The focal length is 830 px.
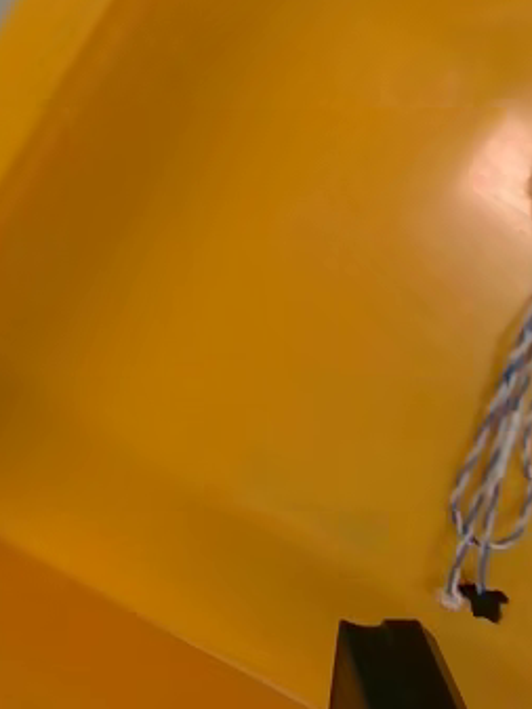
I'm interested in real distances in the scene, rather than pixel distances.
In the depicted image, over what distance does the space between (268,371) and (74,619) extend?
94mm

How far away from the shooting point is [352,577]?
28.0cm

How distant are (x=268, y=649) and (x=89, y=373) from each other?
0.112m

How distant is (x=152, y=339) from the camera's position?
0.242m

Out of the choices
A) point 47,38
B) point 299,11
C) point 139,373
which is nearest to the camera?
point 47,38

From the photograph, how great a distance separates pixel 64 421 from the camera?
0.247 meters

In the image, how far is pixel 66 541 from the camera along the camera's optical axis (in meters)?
0.261

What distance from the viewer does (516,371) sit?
26.2 cm

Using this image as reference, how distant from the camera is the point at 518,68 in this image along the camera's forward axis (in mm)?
230

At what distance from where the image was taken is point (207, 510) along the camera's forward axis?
26.4cm

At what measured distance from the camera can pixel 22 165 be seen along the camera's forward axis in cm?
16.1

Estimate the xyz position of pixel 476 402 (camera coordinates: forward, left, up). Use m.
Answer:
(0.264, -0.062, -0.014)

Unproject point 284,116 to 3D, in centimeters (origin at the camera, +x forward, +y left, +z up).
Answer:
(22.4, -0.5, 6.5)

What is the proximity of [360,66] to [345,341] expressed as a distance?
0.079 metres

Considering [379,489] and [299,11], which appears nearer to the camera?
[299,11]

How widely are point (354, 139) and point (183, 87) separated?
1.95 inches

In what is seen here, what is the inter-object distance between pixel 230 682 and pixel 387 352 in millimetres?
118

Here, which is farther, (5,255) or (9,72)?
(5,255)

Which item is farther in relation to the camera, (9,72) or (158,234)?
(158,234)

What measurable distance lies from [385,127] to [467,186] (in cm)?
3.0

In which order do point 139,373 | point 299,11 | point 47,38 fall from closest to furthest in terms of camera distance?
point 47,38, point 299,11, point 139,373

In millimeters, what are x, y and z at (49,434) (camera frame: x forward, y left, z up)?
(248, 65, -24)

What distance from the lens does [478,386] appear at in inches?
10.33
